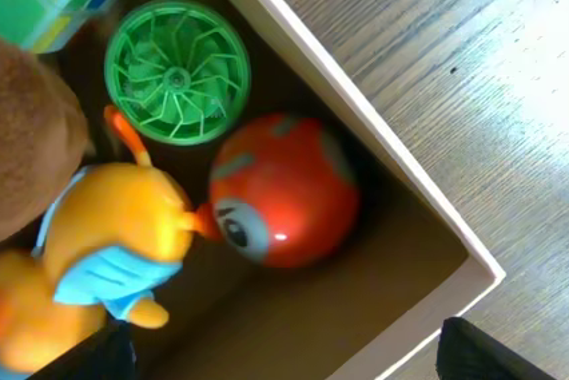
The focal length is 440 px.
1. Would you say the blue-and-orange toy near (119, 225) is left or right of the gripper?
Compared with the jaws, the blue-and-orange toy near (119, 225) is off to the left.
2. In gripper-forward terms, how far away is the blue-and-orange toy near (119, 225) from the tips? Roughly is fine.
Measured along the approach axis, the fingertips are short of the blue-and-orange toy near (119, 225) by 62 millimetres.
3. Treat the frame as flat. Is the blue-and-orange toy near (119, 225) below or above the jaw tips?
In the frame, the blue-and-orange toy near (119, 225) is above the jaw tips.
